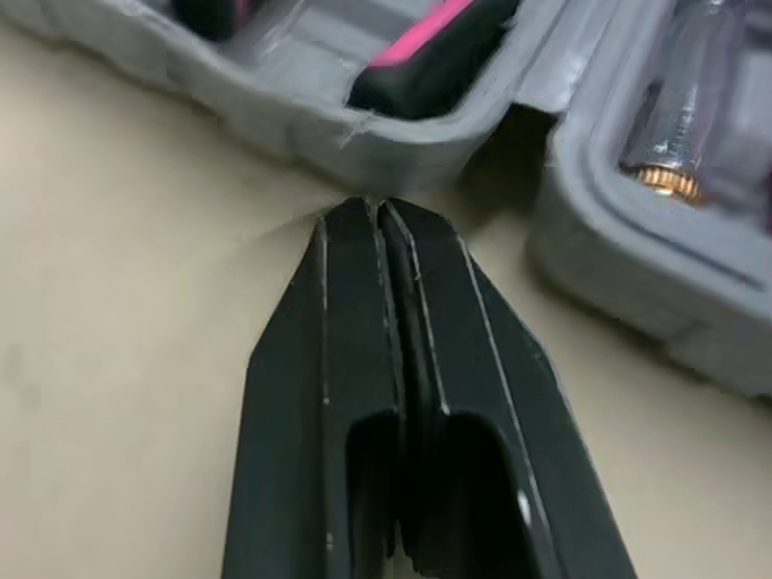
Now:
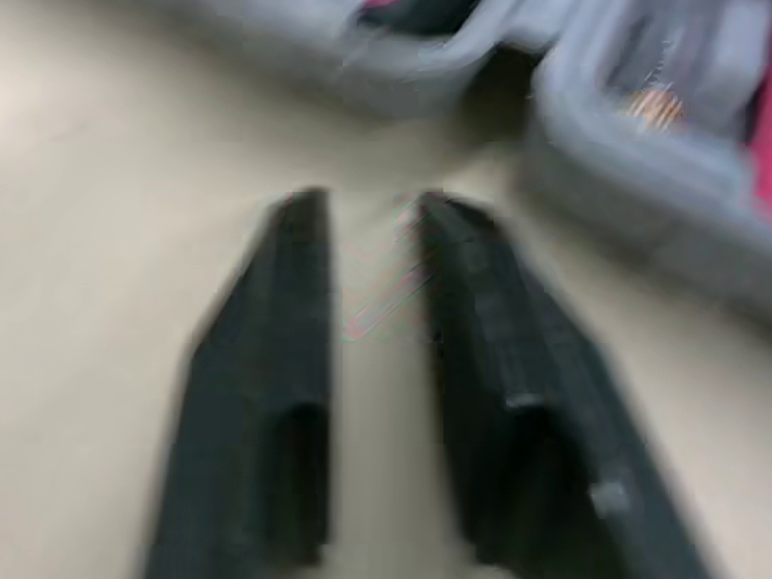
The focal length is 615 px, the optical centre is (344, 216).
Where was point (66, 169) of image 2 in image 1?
[28, 331]
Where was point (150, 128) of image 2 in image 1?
[126, 270]
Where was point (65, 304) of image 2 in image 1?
[41, 521]
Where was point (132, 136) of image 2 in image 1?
[106, 281]
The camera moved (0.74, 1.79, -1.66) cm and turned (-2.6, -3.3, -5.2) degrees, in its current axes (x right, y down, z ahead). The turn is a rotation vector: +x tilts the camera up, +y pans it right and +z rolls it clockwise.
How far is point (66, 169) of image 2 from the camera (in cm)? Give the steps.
In image 1: (28, 331)
Lens distortion: small
Corrected for the turn = (28, 331) rotated by (2.6, 3.3, 5.2) degrees = (66, 273)
Disparity in y = 273 - 169 = 104 px
Pixels from centre = 273 - 216 = 57 px
Depth = (focal length * move down - pixels from centre * move ahead) / disparity = (615 * 1.79 - 57 * (-1.66)) / 104 = (1100.85 - (-94.62)) / 104 = 1195.47 / 104 = 11.5 cm
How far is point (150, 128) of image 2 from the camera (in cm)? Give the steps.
In image 1: (126, 270)
Lens distortion: small
Corrected for the turn = (126, 270) rotated by (2.6, 3.3, 5.2) degrees = (163, 223)
Disparity in y = 223 - 128 = 95 px
Pixels from centre = 223 - 216 = 7 px
Depth = (focal length * move down - pixels from centre * move ahead) / disparity = (615 * 1.79 - 7 * (-1.66)) / 95 = (1100.85 - (-11.62)) / 95 = 1112.47 / 95 = 11.7 cm
